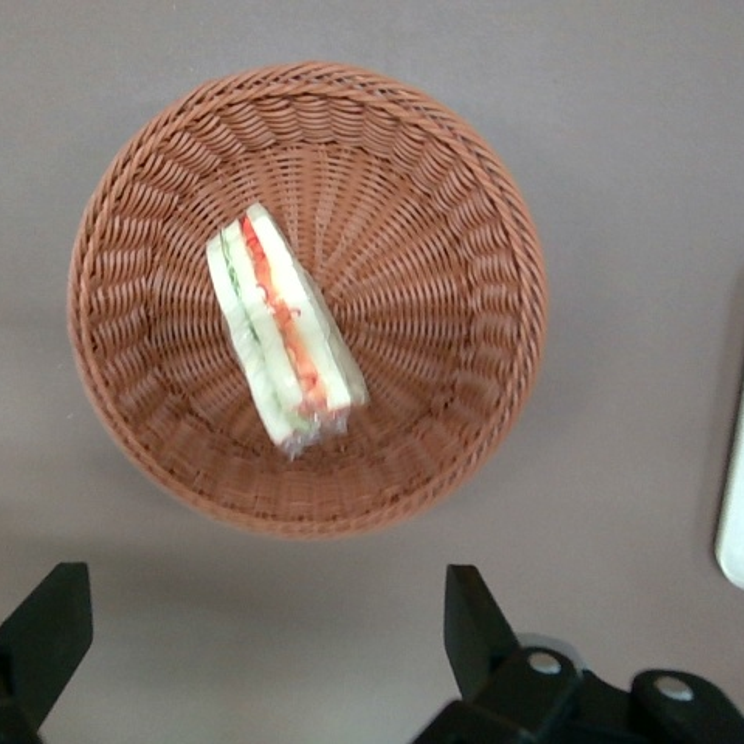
<question>If this photo were flipped top-to-bottom, on which side of centre would the basket at x=160, y=216 be: right or left?
a: left
b: right</question>
<answer>a</answer>
<question>If the basket at x=160, y=216 gets towed away from the middle of the image, which side goes last, left or right?
a: right
b: left</question>
<answer>a</answer>
